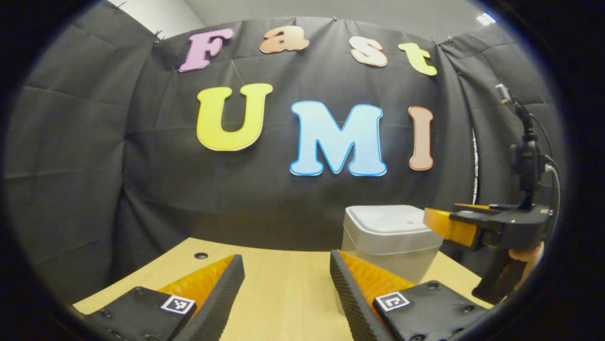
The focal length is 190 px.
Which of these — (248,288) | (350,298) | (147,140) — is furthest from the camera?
(147,140)

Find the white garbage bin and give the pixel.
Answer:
(390, 244)

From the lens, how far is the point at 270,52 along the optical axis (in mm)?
727

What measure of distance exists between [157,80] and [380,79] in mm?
1160

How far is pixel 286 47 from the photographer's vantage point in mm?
727

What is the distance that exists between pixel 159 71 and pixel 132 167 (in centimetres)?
62.9

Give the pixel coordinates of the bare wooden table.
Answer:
[273, 321]

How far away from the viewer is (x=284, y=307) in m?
0.396

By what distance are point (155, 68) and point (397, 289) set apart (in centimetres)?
131.8

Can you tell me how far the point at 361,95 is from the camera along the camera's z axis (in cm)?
74.6

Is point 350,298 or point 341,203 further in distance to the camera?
point 341,203

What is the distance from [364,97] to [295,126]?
1.139 ft

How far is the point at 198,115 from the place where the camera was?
0.719 m

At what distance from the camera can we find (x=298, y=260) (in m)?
0.697

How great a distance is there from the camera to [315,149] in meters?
0.738

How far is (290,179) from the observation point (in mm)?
760

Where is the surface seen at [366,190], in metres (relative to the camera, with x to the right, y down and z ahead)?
(0.267, 0.096, 0.757)

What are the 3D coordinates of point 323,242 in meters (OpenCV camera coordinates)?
(0.100, 0.363, 0.787)
